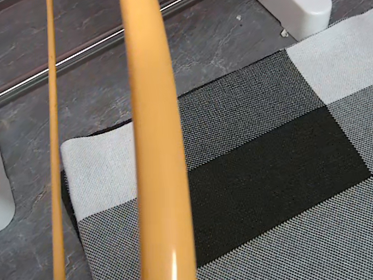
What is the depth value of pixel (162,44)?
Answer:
Pixel (162,44) sits about 8.7 cm away.
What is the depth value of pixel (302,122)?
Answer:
Pixel (302,122) sits about 34.7 cm away.
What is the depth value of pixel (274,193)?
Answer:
Pixel (274,193) sits about 31.9 cm away.
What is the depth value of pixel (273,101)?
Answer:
Pixel (273,101) sits about 36.1 cm away.
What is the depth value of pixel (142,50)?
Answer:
Pixel (142,50) sits about 8.5 cm away.
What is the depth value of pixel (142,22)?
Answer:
Pixel (142,22) sits about 8.9 cm away.
